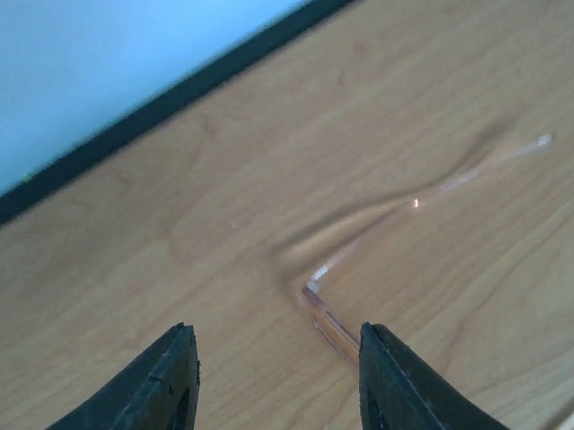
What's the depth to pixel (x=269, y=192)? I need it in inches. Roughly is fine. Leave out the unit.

9

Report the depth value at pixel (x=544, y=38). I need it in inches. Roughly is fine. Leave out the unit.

9

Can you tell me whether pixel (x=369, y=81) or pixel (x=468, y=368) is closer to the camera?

pixel (x=468, y=368)

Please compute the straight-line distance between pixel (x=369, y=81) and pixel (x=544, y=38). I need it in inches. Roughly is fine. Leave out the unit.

4

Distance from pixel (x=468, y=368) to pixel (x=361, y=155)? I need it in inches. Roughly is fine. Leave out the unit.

5

